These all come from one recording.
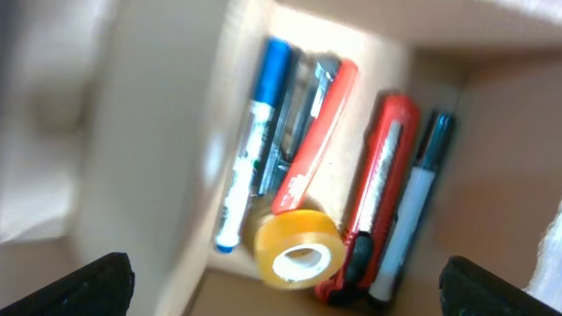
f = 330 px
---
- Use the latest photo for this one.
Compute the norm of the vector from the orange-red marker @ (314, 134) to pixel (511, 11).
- 11.3 centimetres
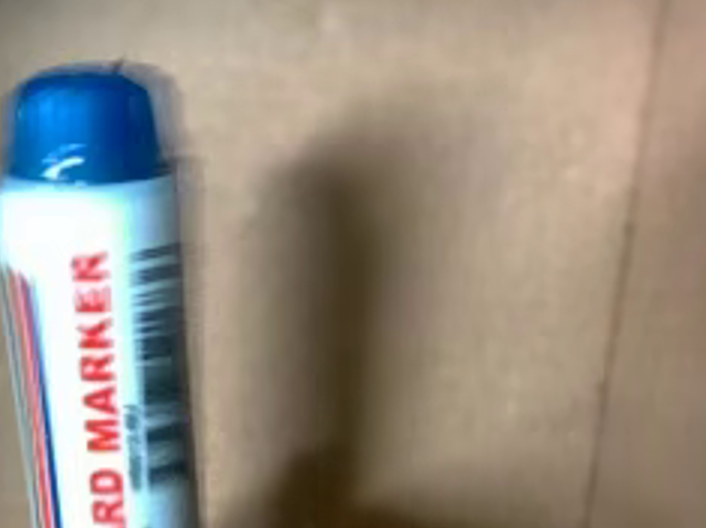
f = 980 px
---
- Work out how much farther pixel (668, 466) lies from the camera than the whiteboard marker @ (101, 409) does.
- 4.0 centimetres
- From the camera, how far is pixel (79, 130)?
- 7.0 centimetres
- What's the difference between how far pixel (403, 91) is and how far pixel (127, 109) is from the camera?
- 4.8 centimetres
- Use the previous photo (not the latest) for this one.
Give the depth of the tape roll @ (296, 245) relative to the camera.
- 20.5 centimetres
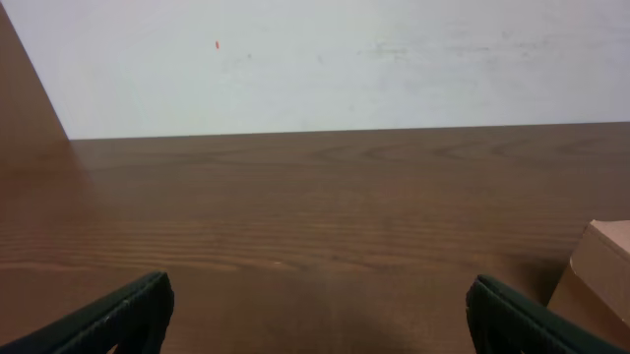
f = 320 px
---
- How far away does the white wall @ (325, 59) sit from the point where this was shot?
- 53.4 centimetres
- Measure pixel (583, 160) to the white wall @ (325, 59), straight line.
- 42.3 centimetres
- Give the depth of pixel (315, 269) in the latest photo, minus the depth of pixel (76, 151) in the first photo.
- 10.7 centimetres
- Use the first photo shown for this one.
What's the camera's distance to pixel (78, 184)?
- 21.9 centimetres
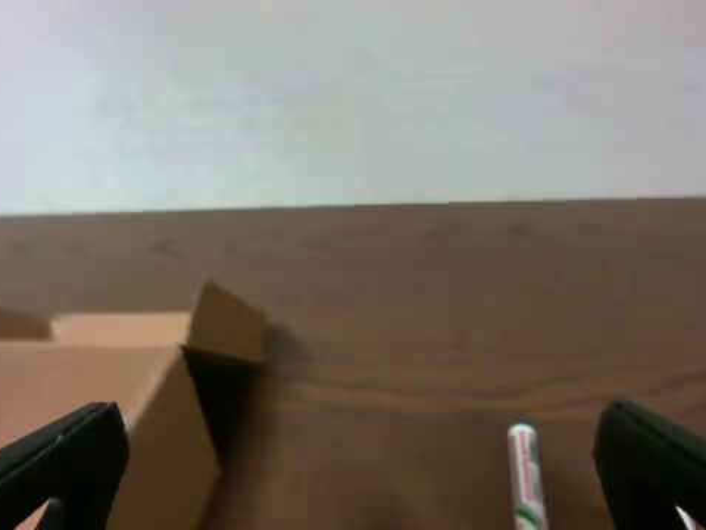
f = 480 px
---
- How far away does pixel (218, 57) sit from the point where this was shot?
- 53.3 centimetres
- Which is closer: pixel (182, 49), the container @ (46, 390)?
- the container @ (46, 390)
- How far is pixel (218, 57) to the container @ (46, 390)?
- 40.1 centimetres
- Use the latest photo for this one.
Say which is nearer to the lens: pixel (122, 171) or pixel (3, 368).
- pixel (3, 368)
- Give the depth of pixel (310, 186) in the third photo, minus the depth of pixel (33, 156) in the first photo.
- 23.8 centimetres
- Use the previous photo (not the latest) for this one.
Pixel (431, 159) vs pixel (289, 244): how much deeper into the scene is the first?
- 14.1 centimetres
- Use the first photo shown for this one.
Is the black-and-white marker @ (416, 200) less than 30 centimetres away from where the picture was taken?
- yes
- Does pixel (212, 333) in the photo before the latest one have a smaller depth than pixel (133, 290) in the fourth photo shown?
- yes
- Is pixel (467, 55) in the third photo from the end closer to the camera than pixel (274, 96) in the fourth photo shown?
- yes
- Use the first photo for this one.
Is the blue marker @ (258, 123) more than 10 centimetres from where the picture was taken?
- yes
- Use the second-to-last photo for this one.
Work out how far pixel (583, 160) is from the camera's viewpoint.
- 46.9 centimetres
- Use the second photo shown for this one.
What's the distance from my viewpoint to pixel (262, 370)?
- 12.5 centimetres
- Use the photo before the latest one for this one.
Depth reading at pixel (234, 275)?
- 32.0 centimetres
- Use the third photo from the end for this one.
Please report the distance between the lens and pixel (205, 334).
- 12.3 centimetres
